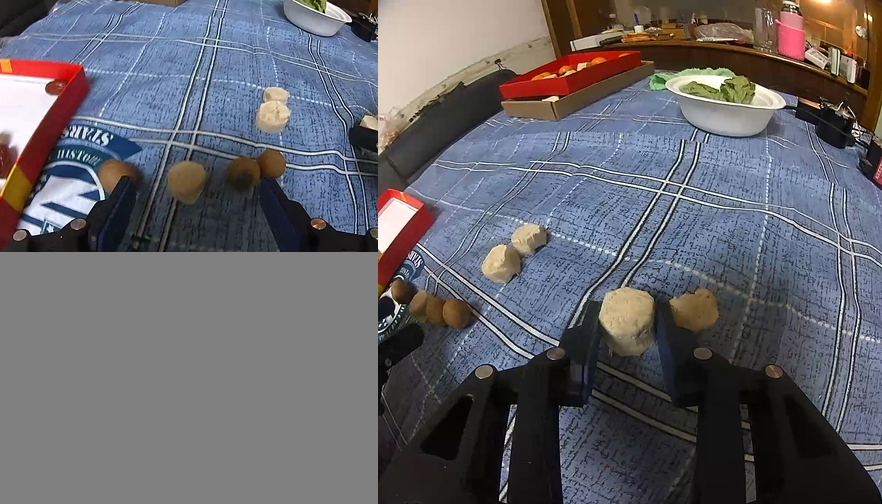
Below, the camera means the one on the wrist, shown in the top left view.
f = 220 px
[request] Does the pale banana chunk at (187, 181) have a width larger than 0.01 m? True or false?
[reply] True.
